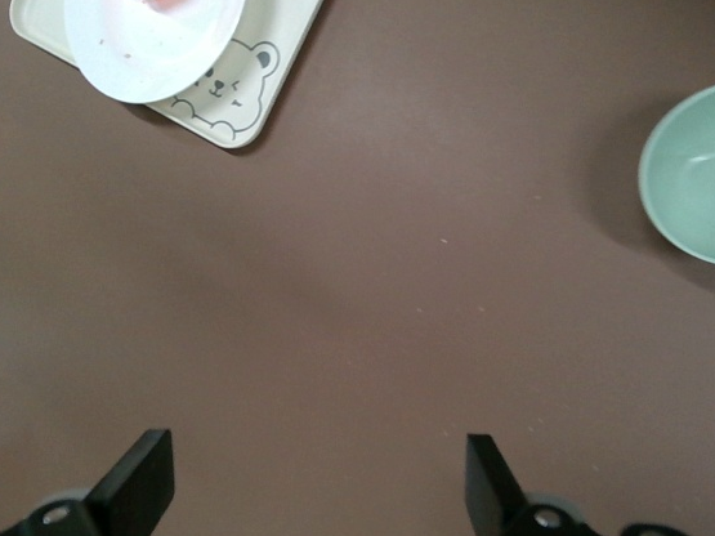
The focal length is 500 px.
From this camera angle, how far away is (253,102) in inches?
19.24

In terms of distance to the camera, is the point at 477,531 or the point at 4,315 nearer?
the point at 477,531

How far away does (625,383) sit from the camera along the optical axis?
0.386 meters

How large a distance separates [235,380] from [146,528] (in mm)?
372

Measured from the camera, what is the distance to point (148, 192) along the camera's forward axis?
20.82 inches

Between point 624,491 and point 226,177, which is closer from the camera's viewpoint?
point 624,491

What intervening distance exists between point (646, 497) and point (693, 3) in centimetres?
37.8

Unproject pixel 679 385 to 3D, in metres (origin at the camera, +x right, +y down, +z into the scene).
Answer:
(0.243, 0.089, 0.374)

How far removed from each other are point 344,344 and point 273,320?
0.076 m

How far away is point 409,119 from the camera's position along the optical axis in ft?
1.449

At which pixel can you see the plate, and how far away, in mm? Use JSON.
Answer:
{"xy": [179, 30], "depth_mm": 516}

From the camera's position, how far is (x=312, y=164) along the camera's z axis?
18.53 inches

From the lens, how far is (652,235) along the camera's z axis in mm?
381

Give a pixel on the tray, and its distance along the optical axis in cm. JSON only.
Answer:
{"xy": [291, 5], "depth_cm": 47.6}

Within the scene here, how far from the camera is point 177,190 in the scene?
0.517 meters

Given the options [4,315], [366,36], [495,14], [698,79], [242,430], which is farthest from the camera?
[4,315]

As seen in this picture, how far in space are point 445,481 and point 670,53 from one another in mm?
388

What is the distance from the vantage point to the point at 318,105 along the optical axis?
1.540 ft

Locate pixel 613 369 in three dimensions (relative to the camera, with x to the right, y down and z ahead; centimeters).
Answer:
(20.0, 7.9, 38.9)
